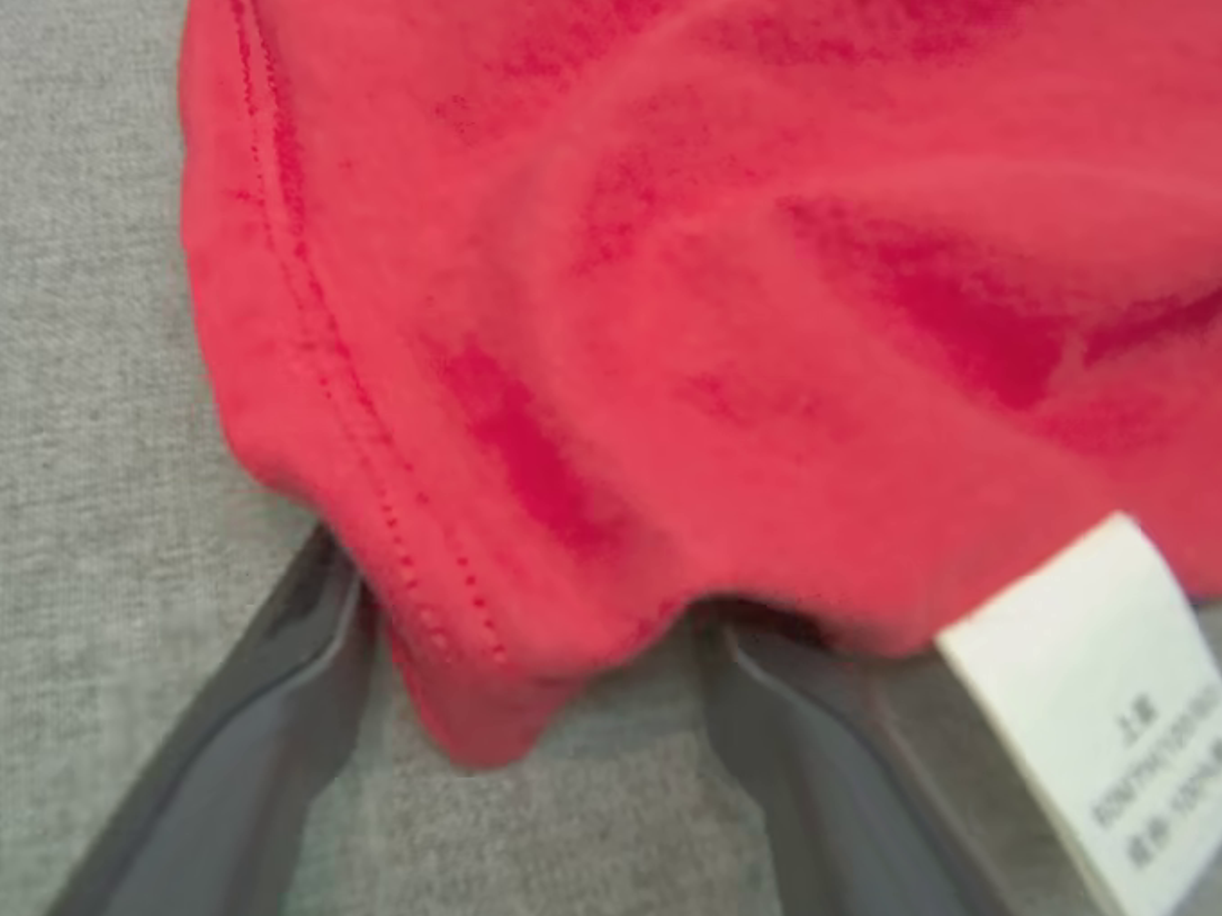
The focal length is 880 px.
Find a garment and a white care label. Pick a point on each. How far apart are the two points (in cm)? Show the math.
Garment: at (823, 218), depth ≈ 10.6 cm
White care label: at (1078, 654), depth ≈ 8.1 cm
Gap in the image plane ≈ 5.0 cm
Depth gap = 10.6 − 8.1 = 2.5 cm
Straight-line distance = √(gap in the image plane² + depth gap²) = √(5.0² + 2.5²) = 5.6 cm
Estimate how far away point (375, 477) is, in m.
0.092
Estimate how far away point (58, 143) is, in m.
0.135
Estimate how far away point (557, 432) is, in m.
0.093
